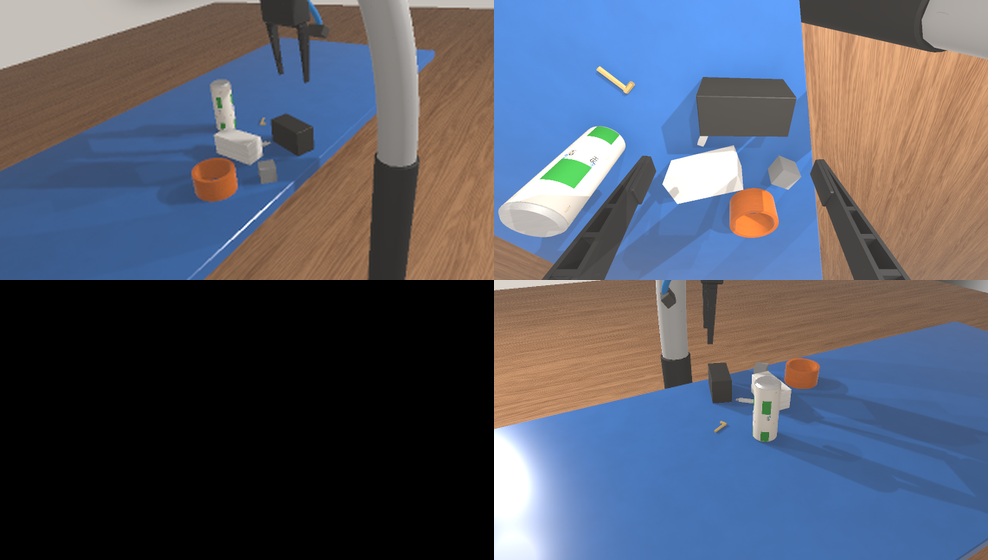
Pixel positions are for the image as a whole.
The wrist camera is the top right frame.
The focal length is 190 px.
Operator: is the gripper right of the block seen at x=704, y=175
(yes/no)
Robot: Yes
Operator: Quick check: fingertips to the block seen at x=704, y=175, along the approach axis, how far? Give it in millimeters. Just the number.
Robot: 102
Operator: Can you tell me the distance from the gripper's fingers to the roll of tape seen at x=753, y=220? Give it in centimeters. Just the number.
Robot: 33.2
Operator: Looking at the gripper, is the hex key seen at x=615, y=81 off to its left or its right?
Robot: left
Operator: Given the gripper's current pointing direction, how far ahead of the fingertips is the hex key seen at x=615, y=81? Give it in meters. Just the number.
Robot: 0.151
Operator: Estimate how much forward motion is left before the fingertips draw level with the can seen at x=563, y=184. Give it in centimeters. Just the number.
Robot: 4.7
